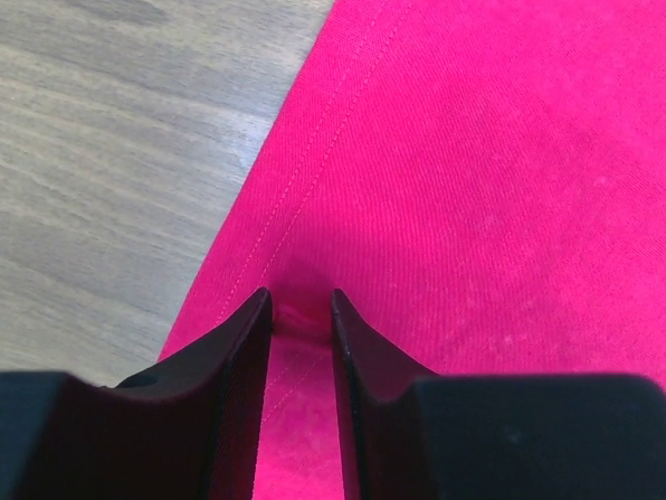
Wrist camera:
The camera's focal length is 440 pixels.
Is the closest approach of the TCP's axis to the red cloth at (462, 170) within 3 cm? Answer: No.
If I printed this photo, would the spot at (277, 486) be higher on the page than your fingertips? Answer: No.
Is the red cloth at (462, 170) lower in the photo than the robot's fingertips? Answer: No.
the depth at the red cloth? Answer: 14.1 cm.
